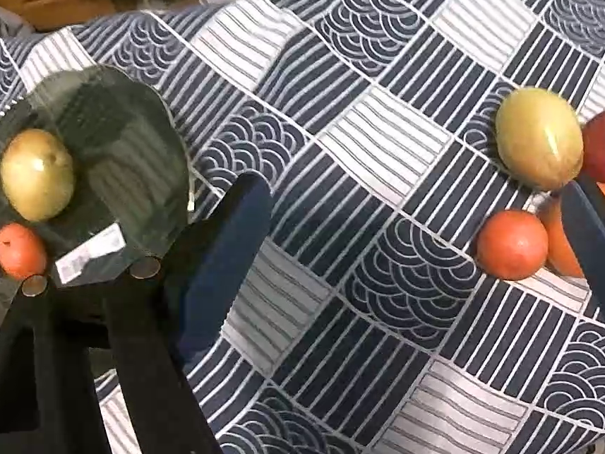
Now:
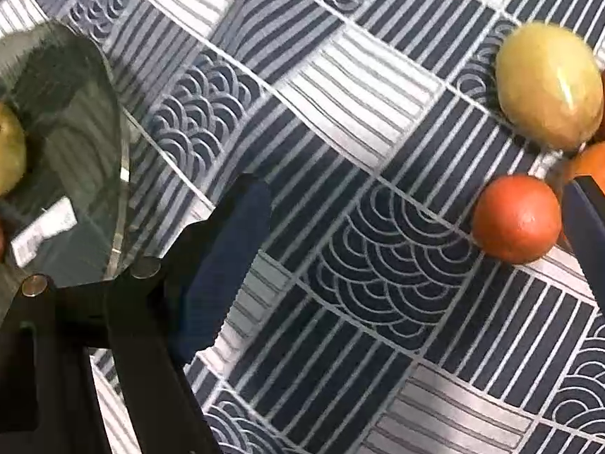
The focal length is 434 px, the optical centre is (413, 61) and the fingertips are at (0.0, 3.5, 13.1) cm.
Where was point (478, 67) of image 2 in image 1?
[481, 122]
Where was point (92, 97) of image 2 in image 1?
[142, 136]
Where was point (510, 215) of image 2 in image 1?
[507, 241]
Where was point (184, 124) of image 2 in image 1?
[233, 164]
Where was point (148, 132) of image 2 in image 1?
[198, 169]
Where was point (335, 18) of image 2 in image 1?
[363, 79]
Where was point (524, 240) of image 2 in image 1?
[518, 261]
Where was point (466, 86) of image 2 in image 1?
[471, 138]
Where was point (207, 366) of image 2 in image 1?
[254, 367]
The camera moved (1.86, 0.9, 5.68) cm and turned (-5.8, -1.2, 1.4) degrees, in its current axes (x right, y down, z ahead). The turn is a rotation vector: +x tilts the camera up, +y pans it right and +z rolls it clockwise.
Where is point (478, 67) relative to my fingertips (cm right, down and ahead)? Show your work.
Match in image 1: (481, 122)
Lens distortion: small
Without the rotation = (481, 122) rotated by (5.8, 1.2, -1.4) degrees = (491, 76)
Disparity in x = 491 − 478 = 13 px
Pixels from centre = 491 − 413 = 78 px
Depth = (focal length × move right − pixels from centre × move ahead) / disparity = (434 × 1.86 − 78 × 5.68) / 13 = (807.24 − 443.04) / 13 = 364.2 / 13 = 28.0 cm
Right of the camera = (x − centre x) × depth / focal length = (478 − 413) × 28.0 / 434 = 4.2 cm
Down from the camera = (y − centre y) × depth / focal length = (67 − 61) × 28.0 / 434 = 0.4 cm
Offset = (right, down, depth) − fingertips = (4.2, 0.4, 28.0) − (0.0, 3.5, 13.1) = (4.2, -3.1, 14.9) cm
Between the fingers? no
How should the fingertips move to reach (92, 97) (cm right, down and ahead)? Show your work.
Match in image 1: (142, 136)
Lens distortion: too large to triangulate
Depth by eye ≈ 24.7 cm
Right of the camera ≈ -23.0 cm
Down from the camera ≈ 2.6 cm
Offset = (right, down, depth) − fingertips = (-23.0, 2.6, 24.7) − (0.0, 3.5, 13.1) = (-23.0, -0.9, 11.6) cm
Between the fingers? no
